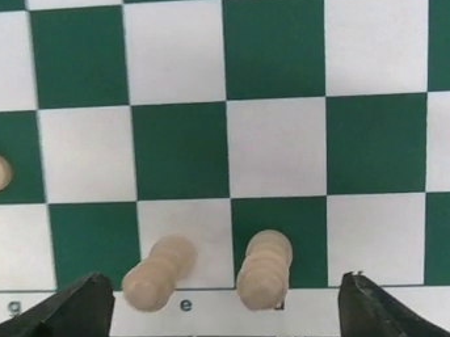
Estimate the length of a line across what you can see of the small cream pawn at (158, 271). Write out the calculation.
True size ≈ 1.4 cm
Edges: (144, 258), (175, 287)
Size in the image = √((175 − 144)² + (287 − 258)²) = 42 px
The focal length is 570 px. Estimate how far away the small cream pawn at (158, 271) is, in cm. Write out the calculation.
Depth = focal length × true size ÷ size in the image = 570 × 1.4 ÷ 42 = 19.0 cm
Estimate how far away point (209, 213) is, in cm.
22.3
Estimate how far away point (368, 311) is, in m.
0.113
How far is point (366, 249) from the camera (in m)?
0.221
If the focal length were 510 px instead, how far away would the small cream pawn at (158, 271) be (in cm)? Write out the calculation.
Depth = focal length × true size ÷ size in the image = 510 × 1.4 ÷ 42 = 17.0 cm
